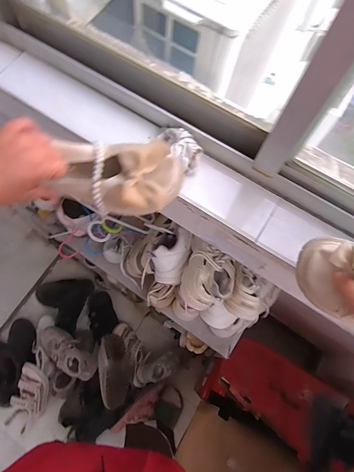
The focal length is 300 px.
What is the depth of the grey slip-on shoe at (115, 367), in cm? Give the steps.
Edge pixels: (112, 333), (119, 407)
Real span across the line of sight ≈ 28.9 cm
Apparent span = √((119 - 112)² + (407 - 333)²) = 74 px
Distance from the camera = focal length × real span / apparent span = 300 × 28.9 / 74 = 117.2 cm
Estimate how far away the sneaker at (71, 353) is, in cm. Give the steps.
Edge pixels: (41, 332), (93, 375)
Real span across the line of sight ≈ 27.3 cm
Apparent span = √((93 - 41)² + (375 - 332)²) = 67 px
Distance from the camera = focal length × real span / apparent span = 300 × 27.3 / 67 = 122.2 cm
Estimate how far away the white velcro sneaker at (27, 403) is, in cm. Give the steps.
Edge pixels: (43, 372), (19, 433)
Real span across the line of sight ≈ 25.3 cm
Apparent span = √((43 - 19)² + (433 - 372)²) = 66 px
Distance from the camera = focal length × real span / apparent span = 300 × 25.3 / 66 = 115.0 cm
